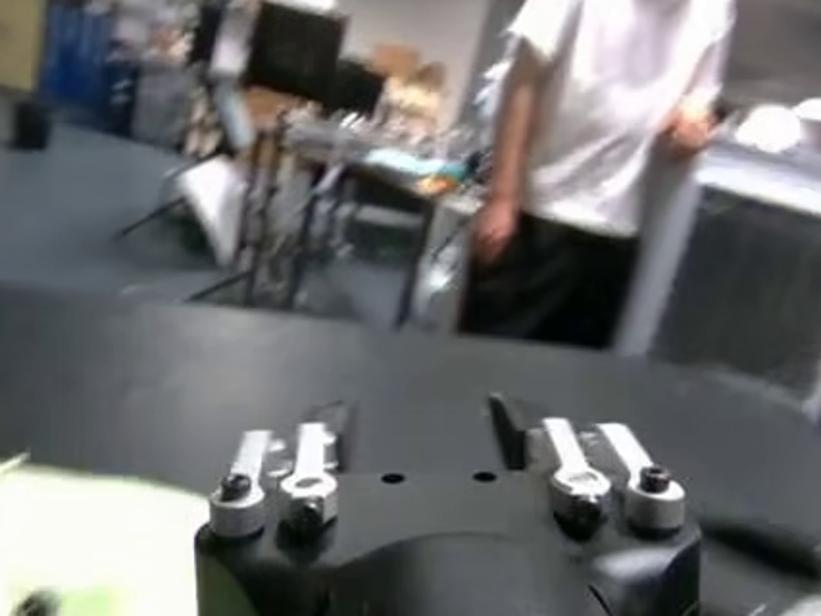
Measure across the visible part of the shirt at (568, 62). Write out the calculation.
Actual span ≈ 37.8 cm
Endpoints: (509, 28), (666, 119)
Apparent span = √((666 − 509)² + (119 − 28)²) = 181 px
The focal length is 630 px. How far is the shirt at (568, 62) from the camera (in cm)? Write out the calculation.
Distance = focal length × actual span ÷ apparent span = 630 × 37.8 ÷ 181 = 131.6 cm
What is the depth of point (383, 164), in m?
2.091
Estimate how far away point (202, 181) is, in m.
3.206
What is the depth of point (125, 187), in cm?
428.4
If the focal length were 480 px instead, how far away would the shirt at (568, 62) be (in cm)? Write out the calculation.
Distance = focal length × actual span ÷ apparent span = 480 × 37.8 ÷ 181 = 100.2 cm
